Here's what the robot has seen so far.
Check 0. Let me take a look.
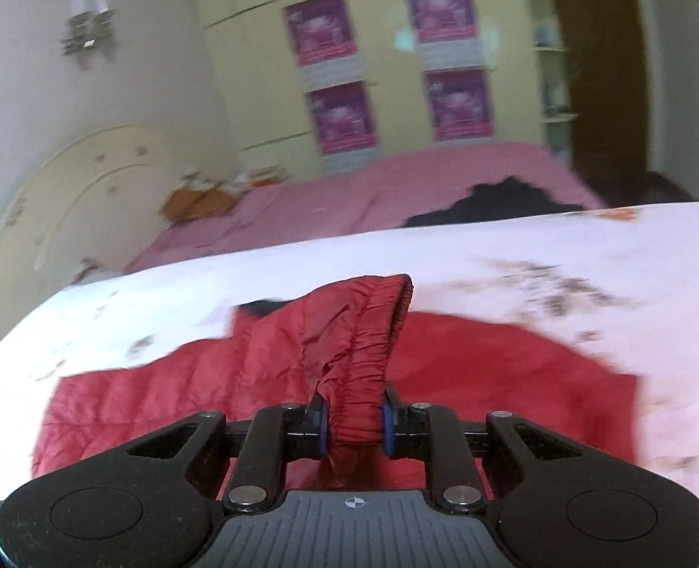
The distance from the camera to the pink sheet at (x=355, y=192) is 1.47 meters.
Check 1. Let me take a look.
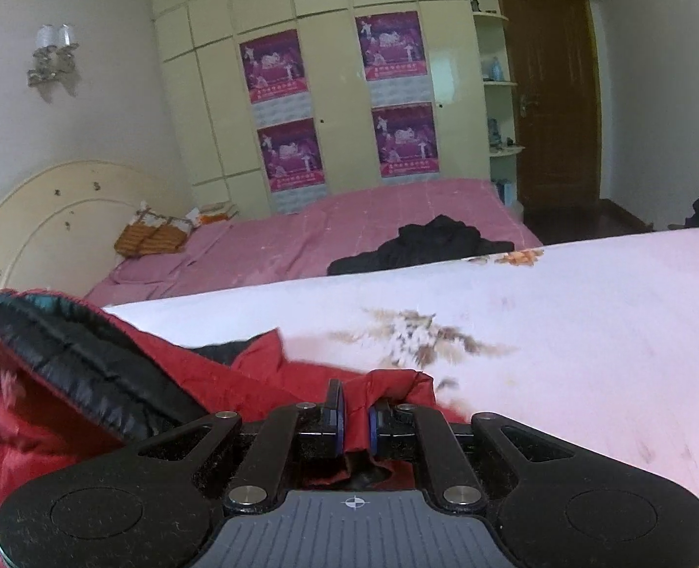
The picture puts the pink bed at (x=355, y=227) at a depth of 1.45 meters.
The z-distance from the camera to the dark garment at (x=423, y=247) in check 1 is 1.01 meters.
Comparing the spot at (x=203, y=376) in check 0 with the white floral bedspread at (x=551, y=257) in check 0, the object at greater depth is the white floral bedspread at (x=551, y=257) in check 0.
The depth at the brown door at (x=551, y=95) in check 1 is 2.25 meters.
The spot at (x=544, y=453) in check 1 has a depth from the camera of 0.07 meters.
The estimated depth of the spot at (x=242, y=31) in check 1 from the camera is 1.84 meters.
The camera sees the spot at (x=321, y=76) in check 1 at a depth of 1.99 meters.
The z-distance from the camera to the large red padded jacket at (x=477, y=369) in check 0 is 0.27 meters.
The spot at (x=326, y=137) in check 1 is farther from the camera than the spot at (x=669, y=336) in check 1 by 1.86 meters.
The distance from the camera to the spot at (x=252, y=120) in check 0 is 2.20 meters.
